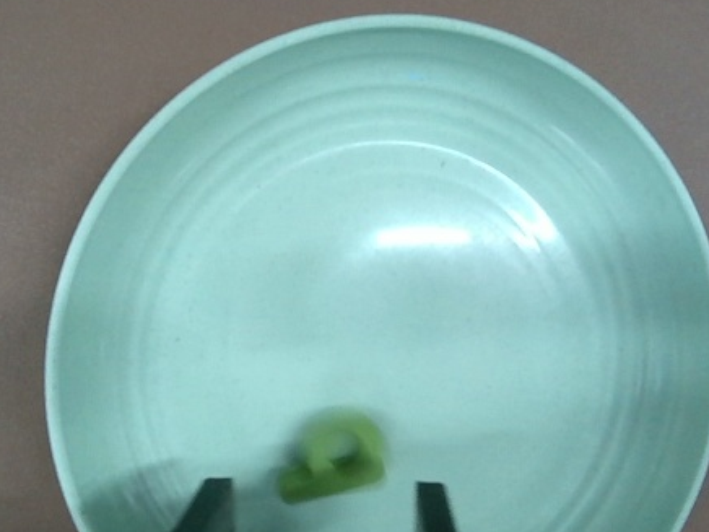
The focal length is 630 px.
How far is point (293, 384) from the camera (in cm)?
18.9
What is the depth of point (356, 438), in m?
0.188
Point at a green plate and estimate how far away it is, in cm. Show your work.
Position in the image: (402, 222)
Opposite edges: (54, 456), (702, 224)
Apparent size = sqrt((702 - 54)^2 + (456 - 224)^2) = 688 px
Actual size: about 19.7 cm
Depth = focal length * actual size / apparent size = 630 * 19.7 / 688 = 18.0 cm
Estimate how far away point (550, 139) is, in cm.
19.5
